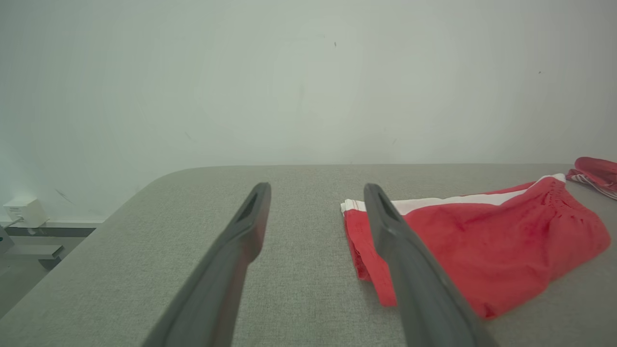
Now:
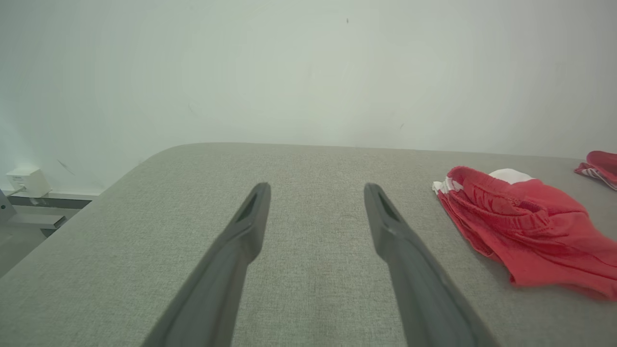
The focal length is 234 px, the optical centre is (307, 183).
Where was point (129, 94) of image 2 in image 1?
[127, 122]
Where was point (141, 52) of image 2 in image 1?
[138, 82]
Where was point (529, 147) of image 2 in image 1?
[519, 154]
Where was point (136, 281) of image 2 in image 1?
[139, 315]
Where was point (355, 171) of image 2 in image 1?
[350, 191]
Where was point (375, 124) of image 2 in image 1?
[367, 140]
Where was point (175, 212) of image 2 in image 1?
[175, 241]
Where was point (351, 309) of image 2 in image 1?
[351, 333]
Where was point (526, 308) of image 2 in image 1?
[522, 321]
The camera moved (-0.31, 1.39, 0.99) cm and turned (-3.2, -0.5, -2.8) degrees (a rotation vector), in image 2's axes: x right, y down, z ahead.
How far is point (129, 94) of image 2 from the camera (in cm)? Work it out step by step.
In image 1: (127, 122)
Lens distortion: small
Corrected for the turn = (127, 122) rotated by (3.2, 0.5, 2.8) degrees = (131, 99)
Parallax in y = 99 - 94 = 5 px, too small to triangulate
Depth: about 62.1 cm
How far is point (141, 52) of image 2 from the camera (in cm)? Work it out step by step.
In image 1: (138, 82)
Lens distortion: small
Corrected for the turn = (138, 82) rotated by (3.2, 0.5, 2.8) degrees = (142, 58)
Parallax in y = 58 - 52 = 6 px, too small to triangulate
Depth: about 57.2 cm
